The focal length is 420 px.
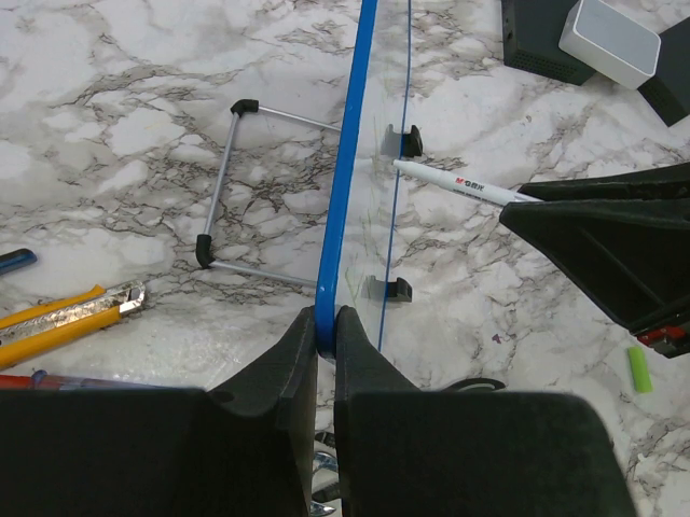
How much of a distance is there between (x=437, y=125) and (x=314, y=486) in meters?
0.338

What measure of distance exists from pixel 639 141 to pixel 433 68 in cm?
25.9

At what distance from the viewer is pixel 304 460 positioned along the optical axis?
0.087 m

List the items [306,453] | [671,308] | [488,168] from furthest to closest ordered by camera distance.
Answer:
1. [488,168]
2. [671,308]
3. [306,453]

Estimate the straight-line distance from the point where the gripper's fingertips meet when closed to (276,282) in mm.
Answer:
195

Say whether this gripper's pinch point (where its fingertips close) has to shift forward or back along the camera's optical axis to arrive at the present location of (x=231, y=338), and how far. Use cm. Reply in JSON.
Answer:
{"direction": "forward", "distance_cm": 16.8}

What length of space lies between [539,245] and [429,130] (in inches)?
9.34

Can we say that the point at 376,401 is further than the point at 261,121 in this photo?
No

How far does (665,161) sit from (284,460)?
1.916ft

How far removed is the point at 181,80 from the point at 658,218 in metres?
0.365

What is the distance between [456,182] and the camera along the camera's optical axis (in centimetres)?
22.3

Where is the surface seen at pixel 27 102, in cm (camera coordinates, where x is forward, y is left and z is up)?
(33.0, 25.3, 12.7)

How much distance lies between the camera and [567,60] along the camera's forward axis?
1.493 feet

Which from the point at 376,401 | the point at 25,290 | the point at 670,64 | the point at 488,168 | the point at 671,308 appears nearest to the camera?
the point at 376,401

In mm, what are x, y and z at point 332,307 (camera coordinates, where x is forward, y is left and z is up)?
(128, 5, -13)

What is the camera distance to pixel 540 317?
386 mm

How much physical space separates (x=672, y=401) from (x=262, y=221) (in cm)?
41.4

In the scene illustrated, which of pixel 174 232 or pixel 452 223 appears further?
pixel 452 223

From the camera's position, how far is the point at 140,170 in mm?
336

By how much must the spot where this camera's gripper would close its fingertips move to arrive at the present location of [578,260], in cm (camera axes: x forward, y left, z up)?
(5.4, -11.8, 2.1)

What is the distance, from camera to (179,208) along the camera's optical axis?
33.5cm

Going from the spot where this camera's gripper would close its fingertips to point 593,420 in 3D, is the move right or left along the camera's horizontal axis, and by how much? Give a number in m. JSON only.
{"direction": "right", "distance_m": 0.027}

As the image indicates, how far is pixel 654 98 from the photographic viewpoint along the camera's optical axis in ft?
1.626

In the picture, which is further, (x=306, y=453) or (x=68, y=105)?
(x=68, y=105)

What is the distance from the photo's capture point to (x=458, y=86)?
440 mm

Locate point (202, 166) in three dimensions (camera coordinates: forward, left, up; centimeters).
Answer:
(34.9, 12.2, 8.1)

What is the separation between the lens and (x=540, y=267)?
1.316 feet
